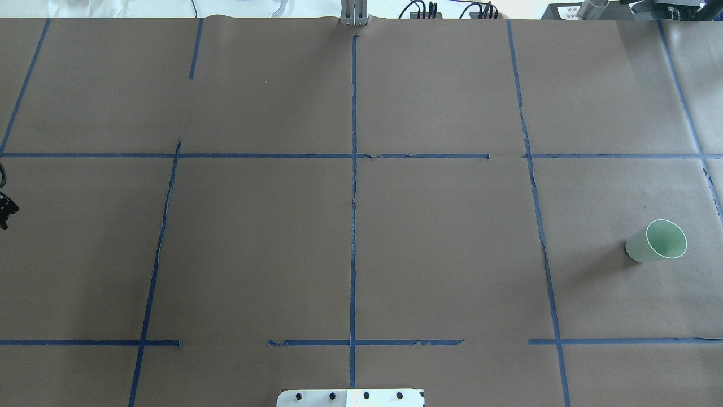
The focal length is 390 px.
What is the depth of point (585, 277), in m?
0.801
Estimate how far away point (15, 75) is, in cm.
96.9
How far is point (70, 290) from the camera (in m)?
0.788
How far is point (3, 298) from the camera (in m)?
0.771
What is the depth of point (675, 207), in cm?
85.8
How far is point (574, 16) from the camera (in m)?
1.077
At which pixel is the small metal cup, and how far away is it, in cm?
(590, 9), 107.6 cm
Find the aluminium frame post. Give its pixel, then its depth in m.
(353, 12), 0.990 m
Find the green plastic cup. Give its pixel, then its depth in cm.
(661, 239), 79.6 cm
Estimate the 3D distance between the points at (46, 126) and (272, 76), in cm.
53.1
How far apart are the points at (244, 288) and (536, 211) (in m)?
0.635
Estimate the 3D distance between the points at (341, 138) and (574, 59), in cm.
62.3
